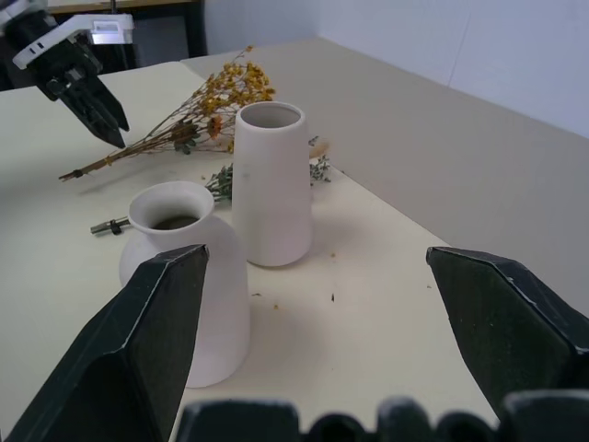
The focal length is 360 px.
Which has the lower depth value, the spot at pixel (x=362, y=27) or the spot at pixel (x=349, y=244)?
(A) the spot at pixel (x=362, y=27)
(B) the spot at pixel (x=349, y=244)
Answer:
B
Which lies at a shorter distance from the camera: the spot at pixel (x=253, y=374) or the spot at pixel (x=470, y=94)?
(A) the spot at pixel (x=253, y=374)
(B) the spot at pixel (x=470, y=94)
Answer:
A
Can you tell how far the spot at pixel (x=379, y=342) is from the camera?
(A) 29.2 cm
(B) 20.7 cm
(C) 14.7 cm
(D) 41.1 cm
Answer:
A
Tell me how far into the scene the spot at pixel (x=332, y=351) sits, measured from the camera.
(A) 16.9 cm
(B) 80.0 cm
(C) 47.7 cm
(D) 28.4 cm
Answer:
D
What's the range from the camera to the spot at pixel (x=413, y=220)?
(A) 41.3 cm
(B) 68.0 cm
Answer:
A
